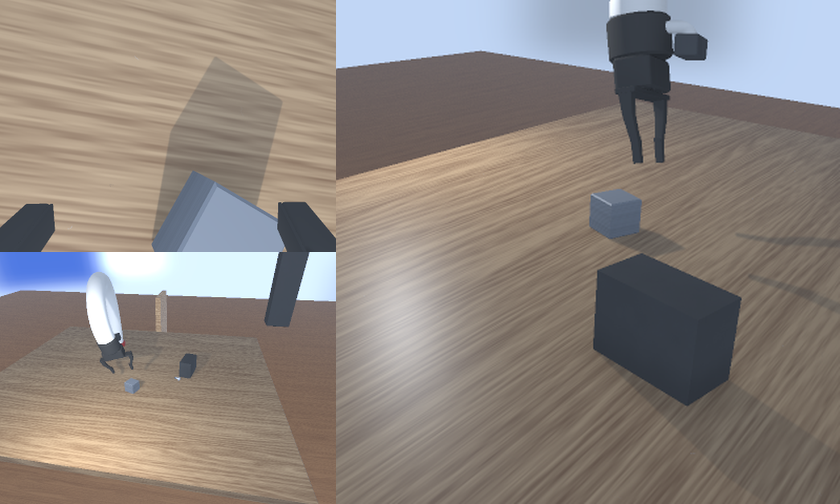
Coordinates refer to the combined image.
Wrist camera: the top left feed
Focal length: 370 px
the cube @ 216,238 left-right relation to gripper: right
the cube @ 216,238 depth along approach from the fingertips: 3.5 centimeters
